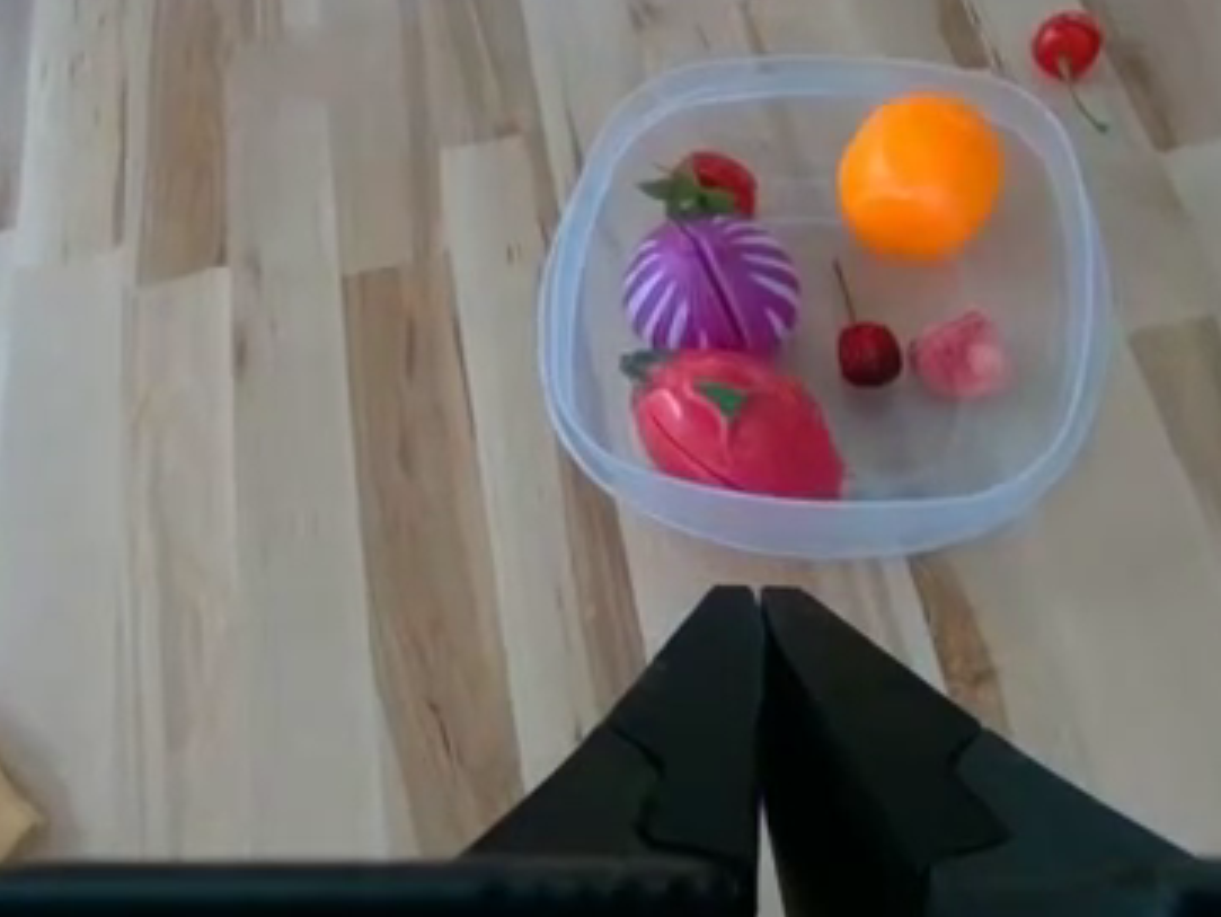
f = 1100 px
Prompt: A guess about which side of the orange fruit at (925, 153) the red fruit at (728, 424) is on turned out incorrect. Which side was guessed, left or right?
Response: right

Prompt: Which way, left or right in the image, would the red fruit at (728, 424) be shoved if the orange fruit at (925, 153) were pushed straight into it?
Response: left

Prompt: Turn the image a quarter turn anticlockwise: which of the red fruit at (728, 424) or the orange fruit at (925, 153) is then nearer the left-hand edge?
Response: the orange fruit

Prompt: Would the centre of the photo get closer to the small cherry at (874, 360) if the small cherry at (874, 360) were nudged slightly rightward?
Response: no

